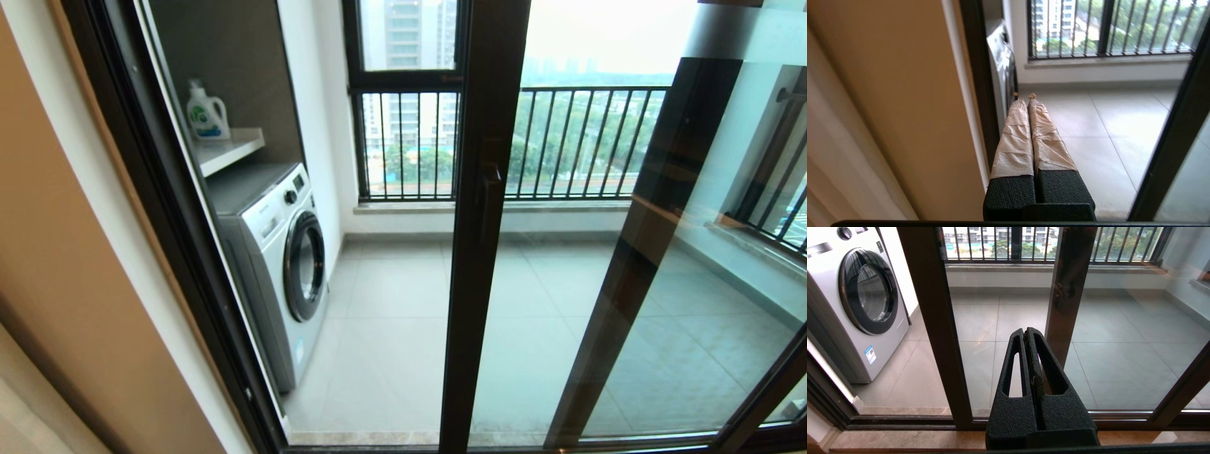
Input: What is the distance between the camera and the spot at pixel <855, 303>?
[A] 39.6 in [B] 19.1 in
Output: [A] 39.6 in
Input: If I'm looking through this camera, how far away is the spot at pixel <949, 424>?
[A] 39.4 in [B] 83.3 in
Output: [A] 39.4 in
Input: Can you see whether the spot at pixel <958, 398> or the spot at pixel <977, 440> is farther from the camera?
[A] the spot at pixel <958, 398> [B] the spot at pixel <977, 440>
Output: [B] the spot at pixel <977, 440>
Input: Can you measure the spot at pixel <949, 424> to the spot at pixel <958, 398>?
[A] 23.8 in [B] 16.0 in [C] 10.8 in
Output: [C] 10.8 in
Input: Let me check the distance from the spot at pixel <855, 303> to the spot at pixel <977, 440>.
[A] 35.7 in [B] 23.3 in
Output: [A] 35.7 in
